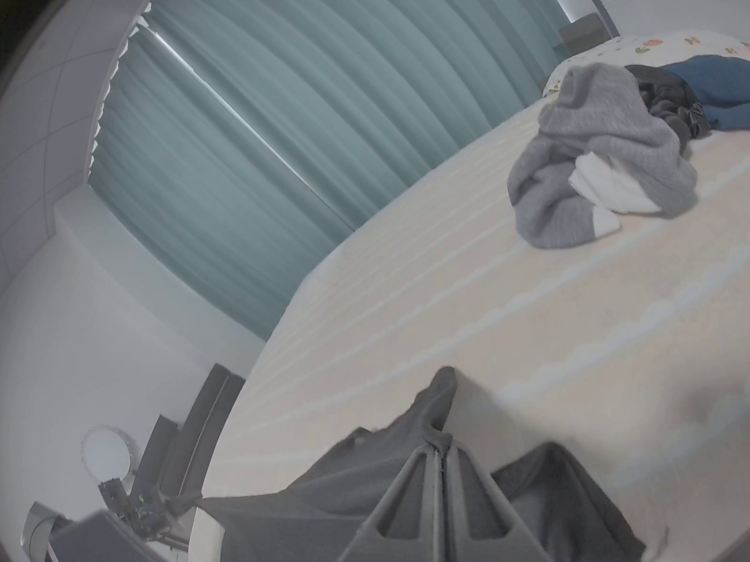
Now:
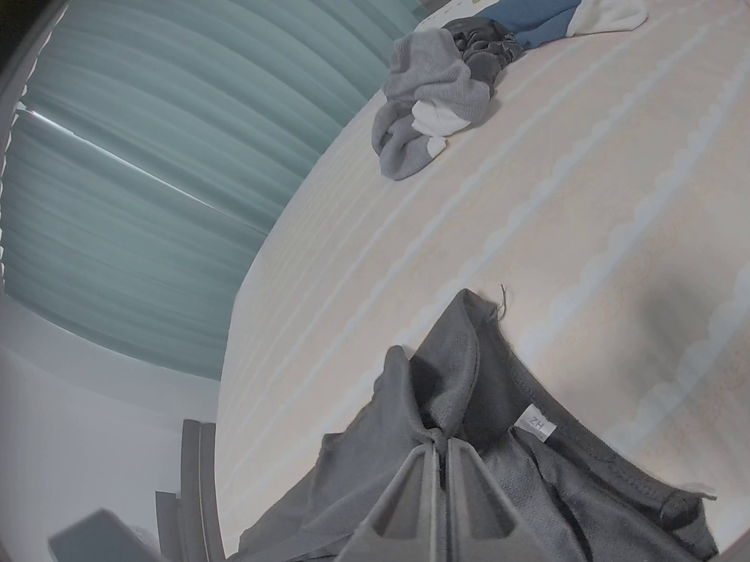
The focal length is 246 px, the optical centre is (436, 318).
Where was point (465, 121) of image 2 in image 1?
[655, 206]
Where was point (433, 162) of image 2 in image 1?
[595, 244]
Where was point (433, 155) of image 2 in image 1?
[597, 234]
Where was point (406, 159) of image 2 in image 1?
[553, 222]
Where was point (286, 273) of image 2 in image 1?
[360, 290]
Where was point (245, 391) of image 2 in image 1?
[275, 391]
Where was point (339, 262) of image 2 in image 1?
[428, 324]
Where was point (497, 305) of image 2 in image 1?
[651, 547]
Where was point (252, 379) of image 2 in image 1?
[286, 387]
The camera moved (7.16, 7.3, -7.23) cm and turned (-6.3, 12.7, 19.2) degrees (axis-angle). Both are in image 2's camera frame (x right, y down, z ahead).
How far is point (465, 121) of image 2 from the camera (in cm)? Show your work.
Same point in image 1: (655, 206)
Lens distortion: too large to triangulate
Depth ≈ 24.8 cm
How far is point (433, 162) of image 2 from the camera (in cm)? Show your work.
Same point in image 1: (595, 244)
Lens distortion: too large to triangulate
Depth ≈ 28.3 cm
